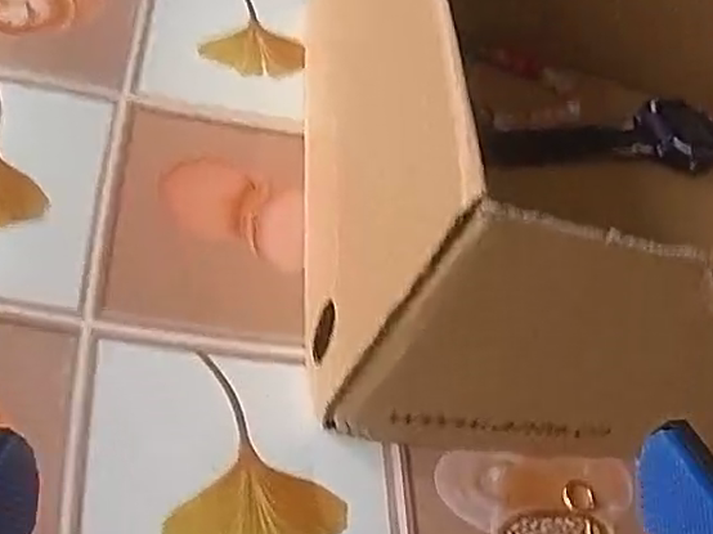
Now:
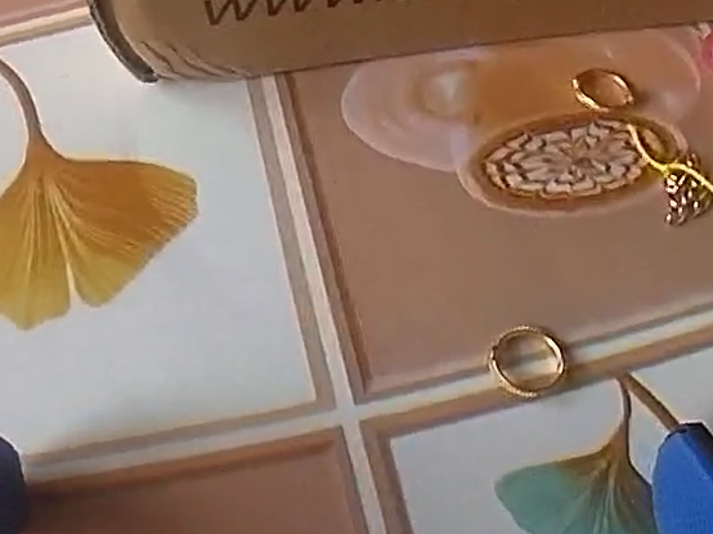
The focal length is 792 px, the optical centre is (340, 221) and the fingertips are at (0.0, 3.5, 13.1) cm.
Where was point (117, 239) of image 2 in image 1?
[297, 532]
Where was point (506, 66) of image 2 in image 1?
[528, 469]
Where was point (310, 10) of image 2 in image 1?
[445, 427]
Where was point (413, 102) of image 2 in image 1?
[475, 483]
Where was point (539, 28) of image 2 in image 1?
[554, 450]
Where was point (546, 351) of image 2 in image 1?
out of view
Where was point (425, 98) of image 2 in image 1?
[481, 482]
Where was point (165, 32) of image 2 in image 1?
[361, 420]
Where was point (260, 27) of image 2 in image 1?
[413, 428]
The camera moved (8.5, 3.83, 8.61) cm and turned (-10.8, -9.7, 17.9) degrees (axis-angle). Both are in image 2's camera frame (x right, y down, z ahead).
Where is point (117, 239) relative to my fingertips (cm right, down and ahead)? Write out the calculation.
Same point in image 1: (297, 532)
Lens distortion: noticeable, but triangulation still works here
Corrected for the turn = (297, 532) rotated by (10.8, 9.7, -17.9) degrees = (500, 353)
Disparity in x = 500 - 117 = 383 px
Pixels from centre = 500 - 340 = 160 px
Depth = (focal length * move right - pixels from centre * move ahead) / disparity = (792 * 8.5 - 160 * 8.61) / 383 = (6732 - 1377.6) / 383 = 5354.4 / 383 = 14.0 cm
Right of the camera ≈ -4.1 cm
Down from the camera ≈ 0.3 cm
Offset = (right, down, depth) - fingertips = (-4.1, 0.3, 14.0) - (0.0, 3.5, 13.1) = (-4.1, -3.2, 0.9) cm
Would closing now pinch that exact spot? no
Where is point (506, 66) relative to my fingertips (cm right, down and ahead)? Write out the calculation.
Same point in image 1: (528, 469)
Lens distortion: too large to triangulate
Depth ≈ 15.6 cm
Right of the camera ≈ 3.4 cm
Down from the camera ≈ -3.2 cm
Offset = (right, down, depth) - fingertips = (3.4, -3.2, 15.6) - (0.0, 3.5, 13.1) = (3.4, -6.7, 2.5) cm
Would closing now pinch that exact spot? no
